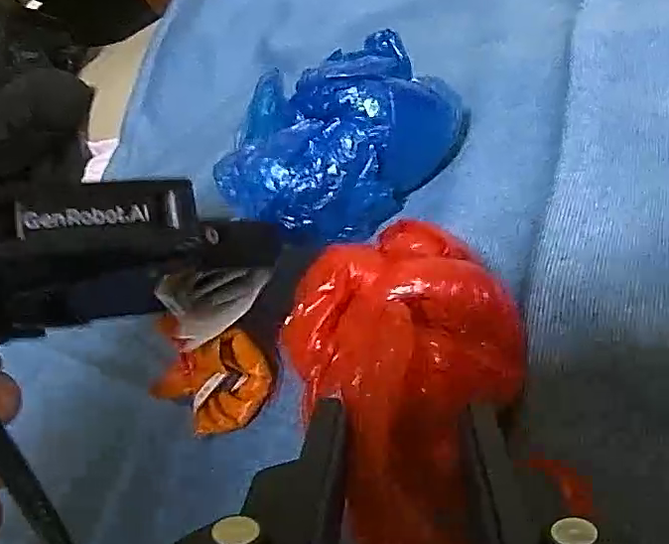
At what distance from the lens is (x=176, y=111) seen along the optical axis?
0.60m

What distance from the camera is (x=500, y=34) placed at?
1.012 feet

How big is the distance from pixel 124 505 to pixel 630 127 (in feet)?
0.84

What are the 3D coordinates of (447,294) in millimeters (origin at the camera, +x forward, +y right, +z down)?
(142, 26, 5)

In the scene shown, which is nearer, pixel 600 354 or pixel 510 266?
pixel 600 354

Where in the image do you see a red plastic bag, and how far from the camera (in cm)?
(407, 338), 13.5 cm

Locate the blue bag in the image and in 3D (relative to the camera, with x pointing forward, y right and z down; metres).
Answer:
(335,149), at (0.234, 0.000, -0.048)

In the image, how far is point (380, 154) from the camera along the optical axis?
0.780 feet

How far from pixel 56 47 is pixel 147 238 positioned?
884mm

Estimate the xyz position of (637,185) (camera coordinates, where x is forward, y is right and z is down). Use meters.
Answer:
(0.179, 0.098, -0.028)

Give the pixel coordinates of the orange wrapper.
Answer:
[225,376]

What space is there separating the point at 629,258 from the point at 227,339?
148mm

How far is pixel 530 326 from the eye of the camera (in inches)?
6.70

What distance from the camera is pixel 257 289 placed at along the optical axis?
22.5 cm

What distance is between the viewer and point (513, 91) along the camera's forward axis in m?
0.26

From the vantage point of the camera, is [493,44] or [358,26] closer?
[493,44]

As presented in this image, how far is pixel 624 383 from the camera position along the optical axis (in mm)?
140

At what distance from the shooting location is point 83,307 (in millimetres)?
242

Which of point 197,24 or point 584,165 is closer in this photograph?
point 584,165

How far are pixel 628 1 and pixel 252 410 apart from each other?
25.6 centimetres
